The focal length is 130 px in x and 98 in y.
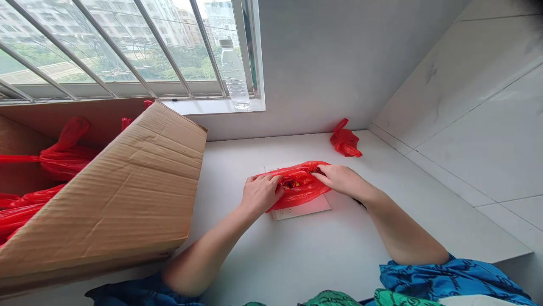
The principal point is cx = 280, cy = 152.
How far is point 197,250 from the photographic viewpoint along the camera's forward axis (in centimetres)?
22.3

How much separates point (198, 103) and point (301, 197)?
627mm

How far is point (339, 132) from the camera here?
0.574 m

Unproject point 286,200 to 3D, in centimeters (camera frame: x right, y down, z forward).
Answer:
(1.5, 15.5, 32.7)

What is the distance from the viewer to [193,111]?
0.600m

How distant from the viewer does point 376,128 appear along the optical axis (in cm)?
64.6

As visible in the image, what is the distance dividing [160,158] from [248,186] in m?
0.189

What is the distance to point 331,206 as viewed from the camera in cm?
36.6

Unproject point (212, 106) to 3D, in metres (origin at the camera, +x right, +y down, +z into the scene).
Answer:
(-0.301, -0.273, 0.596)

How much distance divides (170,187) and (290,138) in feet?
1.701

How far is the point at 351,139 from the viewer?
57.0cm

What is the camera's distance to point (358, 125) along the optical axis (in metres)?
0.679

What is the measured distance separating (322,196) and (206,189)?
43.4 cm

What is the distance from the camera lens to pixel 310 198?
0.331 m

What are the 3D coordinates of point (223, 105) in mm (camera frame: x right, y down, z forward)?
(-250, -279, 596)

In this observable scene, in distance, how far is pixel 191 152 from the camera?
1.077ft
